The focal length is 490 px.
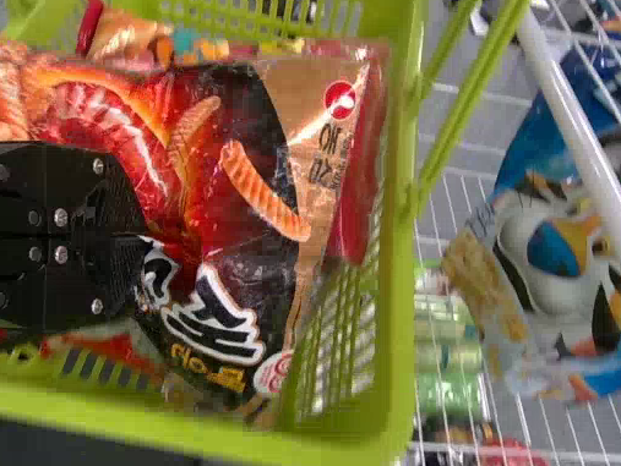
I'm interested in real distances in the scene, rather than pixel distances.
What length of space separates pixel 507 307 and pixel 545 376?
6.6 centimetres

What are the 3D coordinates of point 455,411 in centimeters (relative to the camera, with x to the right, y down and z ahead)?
(19.8, 24.6, 66.0)

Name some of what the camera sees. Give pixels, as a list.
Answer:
- black-and-orange snack bag [227,212]

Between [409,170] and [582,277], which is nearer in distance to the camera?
[409,170]

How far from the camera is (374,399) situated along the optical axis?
0.738 ft

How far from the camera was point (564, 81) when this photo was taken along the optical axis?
0.771 feet

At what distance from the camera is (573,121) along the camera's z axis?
220 millimetres

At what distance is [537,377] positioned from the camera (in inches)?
16.57

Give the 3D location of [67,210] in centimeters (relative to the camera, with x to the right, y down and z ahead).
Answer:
(-7.0, -0.6, 13.9)

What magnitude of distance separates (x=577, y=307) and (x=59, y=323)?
36.3cm

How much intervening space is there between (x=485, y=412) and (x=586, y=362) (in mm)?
331

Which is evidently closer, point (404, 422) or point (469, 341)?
point (404, 422)

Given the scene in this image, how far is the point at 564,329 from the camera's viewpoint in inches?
14.87

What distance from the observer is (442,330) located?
0.71 metres

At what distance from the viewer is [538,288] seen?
399mm

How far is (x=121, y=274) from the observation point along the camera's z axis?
164 mm

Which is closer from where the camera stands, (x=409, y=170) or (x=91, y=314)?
(x=91, y=314)

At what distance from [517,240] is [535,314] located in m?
0.07
